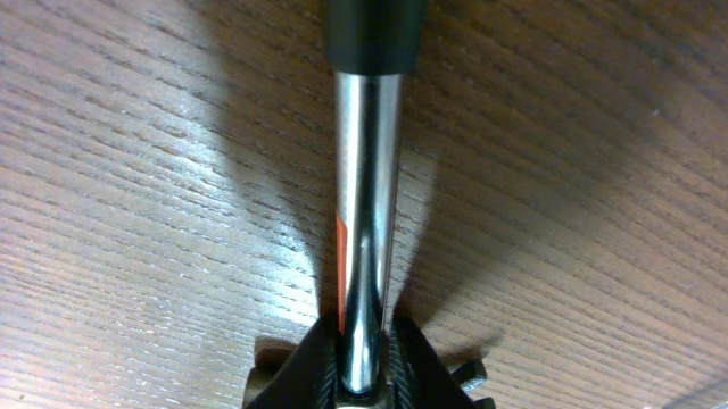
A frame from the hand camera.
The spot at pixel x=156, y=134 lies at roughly 6.4 centimeters from the camera.
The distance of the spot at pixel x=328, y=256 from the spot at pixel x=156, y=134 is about 4.1 centimeters.
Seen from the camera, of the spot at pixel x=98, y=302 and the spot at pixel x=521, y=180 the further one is the spot at pixel x=98, y=302.
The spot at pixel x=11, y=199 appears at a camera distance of 7.3 centimeters.
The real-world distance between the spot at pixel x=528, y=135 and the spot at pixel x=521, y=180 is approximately 0.9 centimeters.
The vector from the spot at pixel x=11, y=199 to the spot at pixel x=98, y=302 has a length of 3.3 centimeters.
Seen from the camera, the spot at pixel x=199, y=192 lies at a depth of 7.2 centimeters.
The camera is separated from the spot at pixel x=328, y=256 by 8.2 centimeters.
